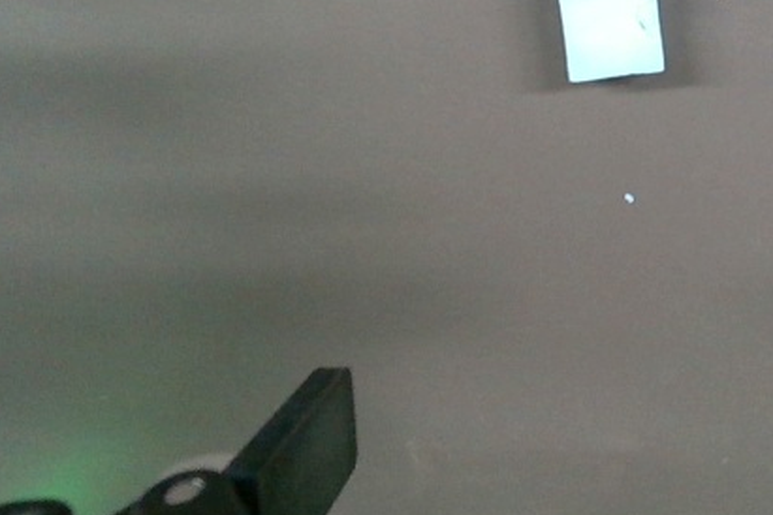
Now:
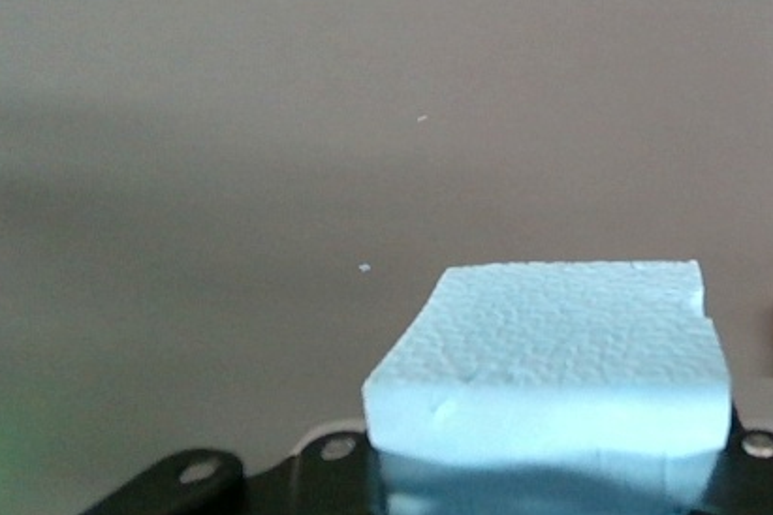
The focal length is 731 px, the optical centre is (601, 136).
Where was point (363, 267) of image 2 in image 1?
[629, 199]
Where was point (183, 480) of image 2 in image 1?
on the gripper
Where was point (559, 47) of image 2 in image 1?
out of view
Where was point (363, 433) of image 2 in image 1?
on the gripper
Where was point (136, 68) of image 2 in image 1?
out of view
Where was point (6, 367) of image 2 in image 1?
[156, 351]
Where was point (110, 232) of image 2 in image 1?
[292, 169]
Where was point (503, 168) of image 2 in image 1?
out of view
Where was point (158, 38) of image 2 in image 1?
out of view
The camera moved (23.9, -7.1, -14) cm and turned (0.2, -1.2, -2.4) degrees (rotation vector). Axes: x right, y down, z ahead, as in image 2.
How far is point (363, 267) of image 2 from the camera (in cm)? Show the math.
In image 1: (629, 199)
Lens distortion: small
Without the rotation = (629, 199) rotated by (-0.2, 1.2, 2.4) degrees = (642, 203)
Disparity in x = 642 - 363 = 279 px
Pixels from centre = 642 - 601 = 41 px
Depth = (focal length · move right - pixels from centre · move ahead) / disparity = (731 · 23.9 - 41 · (-14)) / 279 = (17470.9 - (-574)) / 279 = 18044.9 / 279 = 64.7 cm
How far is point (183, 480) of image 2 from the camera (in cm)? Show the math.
In image 1: it moves with the camera, so can't triangulate
Estimated depth ≈ 10.5 cm
